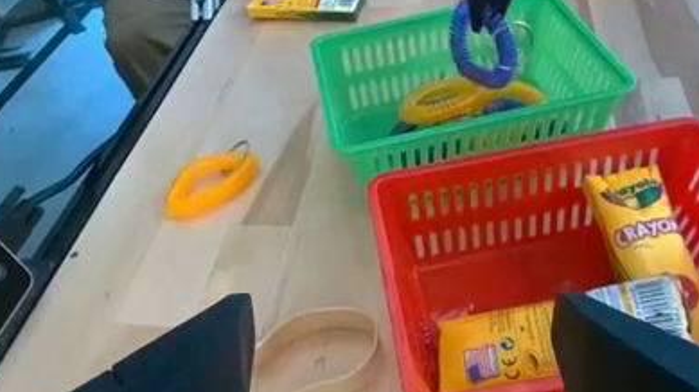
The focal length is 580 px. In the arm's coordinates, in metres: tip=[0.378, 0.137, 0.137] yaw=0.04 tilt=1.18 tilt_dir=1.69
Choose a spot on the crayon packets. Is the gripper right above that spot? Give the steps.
Crayon packets: at (633, 232)
Spot straight below the gripper: below the picture
Offset right in the picture ≈ 0.085 m
Offset up in the picture ≈ 0.105 m
Picture right, in the arm's axes = (cos(yaw), sin(yaw)) = (cos(0.04), sin(0.04)) = (0.999, 0.040)
Picture up, in the arm's axes = (-sin(yaw), cos(yaw)) = (-0.040, 0.999)
Move = offset right · picture right + offset up · picture up = 0.085 · (0.999, 0.040) + 0.105 · (-0.040, 0.999) = (0.081, 0.108) m
Target = tip + move = (0.378, 0.137) + (0.081, 0.108) = (0.459, 0.245) m
Length of the move = √(0.081² + 0.108²) = 0.135 m
Lined up (within 0.02 m)? 0.135 ≥ 0.02, so no
